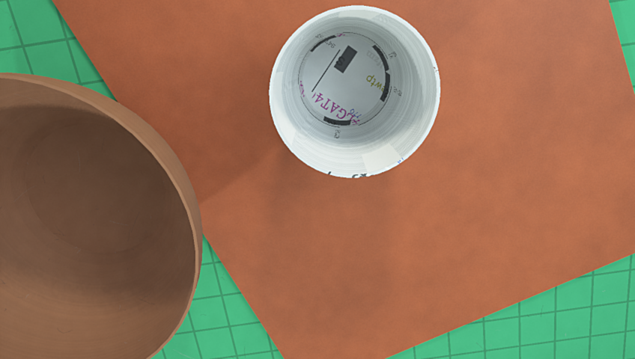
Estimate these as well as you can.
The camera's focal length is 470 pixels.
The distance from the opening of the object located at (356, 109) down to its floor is 0.07m.
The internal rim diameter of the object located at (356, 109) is 0.08m.
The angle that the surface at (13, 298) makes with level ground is 64 deg.
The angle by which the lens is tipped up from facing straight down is 19 deg.
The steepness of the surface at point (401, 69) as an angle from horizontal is 76 deg.
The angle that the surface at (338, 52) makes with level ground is 0 deg.
